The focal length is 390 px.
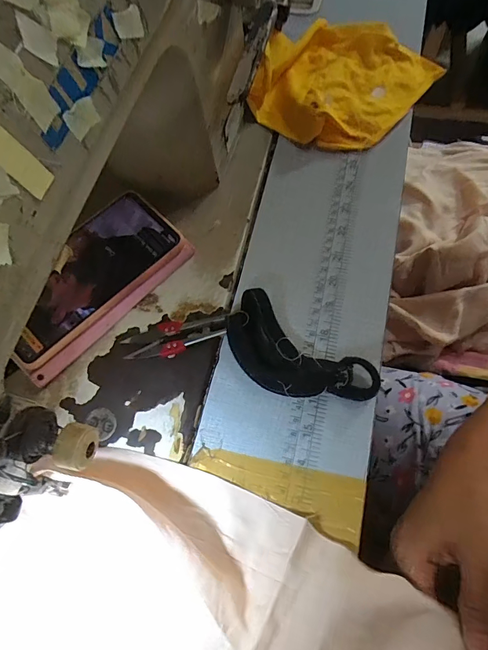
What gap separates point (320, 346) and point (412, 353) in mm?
220

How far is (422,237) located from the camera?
0.52 m

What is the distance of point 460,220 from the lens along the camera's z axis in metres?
0.56

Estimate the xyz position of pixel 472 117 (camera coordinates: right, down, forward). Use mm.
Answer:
(711, -647, 1216)

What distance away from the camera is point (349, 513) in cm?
26.7

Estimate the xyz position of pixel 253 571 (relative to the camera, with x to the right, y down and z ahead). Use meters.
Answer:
(0.006, 0.156, 0.248)

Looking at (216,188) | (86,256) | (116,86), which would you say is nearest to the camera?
(116,86)

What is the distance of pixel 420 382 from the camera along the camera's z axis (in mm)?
417

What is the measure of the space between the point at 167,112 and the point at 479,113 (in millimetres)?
1283

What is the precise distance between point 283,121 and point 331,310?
8.18 inches

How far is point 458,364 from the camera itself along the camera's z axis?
0.47 meters

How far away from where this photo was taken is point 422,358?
0.47 meters

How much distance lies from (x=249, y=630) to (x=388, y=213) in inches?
13.19

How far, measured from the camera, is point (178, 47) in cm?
24.2

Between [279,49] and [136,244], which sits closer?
[136,244]

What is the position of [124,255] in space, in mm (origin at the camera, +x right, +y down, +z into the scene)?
(-101, -59, 331)

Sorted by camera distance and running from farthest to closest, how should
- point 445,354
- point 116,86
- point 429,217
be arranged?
point 429,217
point 445,354
point 116,86

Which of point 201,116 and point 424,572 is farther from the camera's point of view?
point 201,116

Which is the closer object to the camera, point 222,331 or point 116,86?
point 116,86

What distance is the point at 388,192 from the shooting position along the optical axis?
0.37 metres

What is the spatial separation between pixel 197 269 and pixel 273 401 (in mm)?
132

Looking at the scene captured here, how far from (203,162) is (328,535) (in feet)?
1.01

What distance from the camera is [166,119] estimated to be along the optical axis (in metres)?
0.30
